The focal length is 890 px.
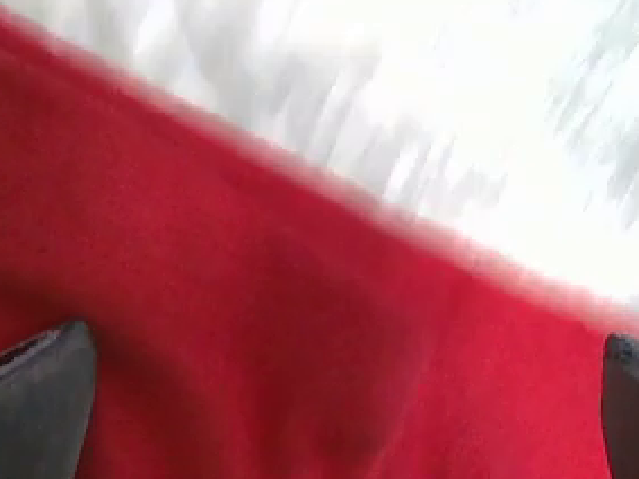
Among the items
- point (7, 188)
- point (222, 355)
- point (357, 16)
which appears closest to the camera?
point (7, 188)

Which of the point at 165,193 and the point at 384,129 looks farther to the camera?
the point at 384,129

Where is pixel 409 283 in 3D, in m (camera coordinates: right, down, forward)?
(0.022, 0.010, 0.208)

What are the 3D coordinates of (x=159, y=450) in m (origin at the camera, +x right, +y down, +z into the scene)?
(-0.030, 0.039, 0.166)

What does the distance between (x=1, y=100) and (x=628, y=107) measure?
7.61 inches

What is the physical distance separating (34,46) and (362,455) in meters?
0.106

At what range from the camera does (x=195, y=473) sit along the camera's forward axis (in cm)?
17.0

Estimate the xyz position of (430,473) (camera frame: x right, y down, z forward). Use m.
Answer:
(0.027, 0.056, 0.208)

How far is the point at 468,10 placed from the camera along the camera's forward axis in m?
0.225

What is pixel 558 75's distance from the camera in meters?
0.248

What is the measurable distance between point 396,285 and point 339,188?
0.087 feet

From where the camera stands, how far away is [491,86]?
0.756 ft

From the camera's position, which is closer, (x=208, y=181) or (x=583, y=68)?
(x=208, y=181)

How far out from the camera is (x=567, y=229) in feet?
0.822

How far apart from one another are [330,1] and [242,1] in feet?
0.077

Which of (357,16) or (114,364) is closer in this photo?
(114,364)

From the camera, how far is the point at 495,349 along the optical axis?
227 millimetres

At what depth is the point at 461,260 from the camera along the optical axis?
22.2 centimetres

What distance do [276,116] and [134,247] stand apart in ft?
0.146

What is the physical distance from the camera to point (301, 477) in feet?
0.603

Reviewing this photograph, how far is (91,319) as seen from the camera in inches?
6.28

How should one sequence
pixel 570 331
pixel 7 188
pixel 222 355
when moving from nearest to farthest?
pixel 7 188 < pixel 222 355 < pixel 570 331

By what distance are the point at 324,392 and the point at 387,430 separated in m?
0.021
